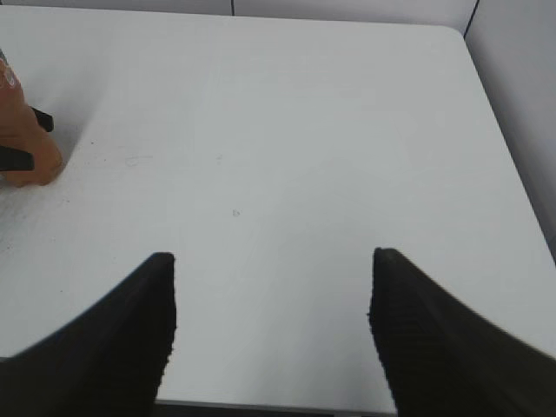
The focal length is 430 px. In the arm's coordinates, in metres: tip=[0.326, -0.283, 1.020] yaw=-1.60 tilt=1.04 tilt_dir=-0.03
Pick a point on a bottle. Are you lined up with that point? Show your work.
Bottle: pixel (22, 134)
Going straight down, the gripper lands at: (270, 416)
Offset right in the image ≈ -0.242 m
Offset up in the image ≈ 0.245 m
Image right, in the arm's axes = (cos(yaw), sin(yaw)) = (cos(-1.60), sin(-1.60)) = (-0.029, -1.000)
Image up, in the arm's axes = (-sin(yaw), cos(yaw)) = (1.000, -0.029)
Move = offset right × image right + offset up × image up = -0.242 × (-0.029, -1.000) + 0.245 × (1.000, -0.029) = (0.252, 0.235) m
Goal = tip + move = (0.326, -0.283) + (0.252, 0.235) = (0.578, -0.048) m
Length of the move = √(0.252² + 0.235²) = 0.345 m
Lined up (within 0.02 m)? 0.345 ≥ 0.02, so no
